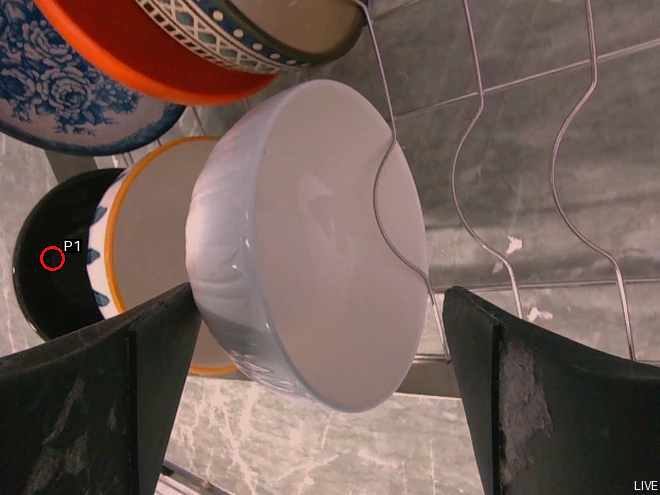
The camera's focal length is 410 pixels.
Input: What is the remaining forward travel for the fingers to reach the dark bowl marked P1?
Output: 6.8 cm
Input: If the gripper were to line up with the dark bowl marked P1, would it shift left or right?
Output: left
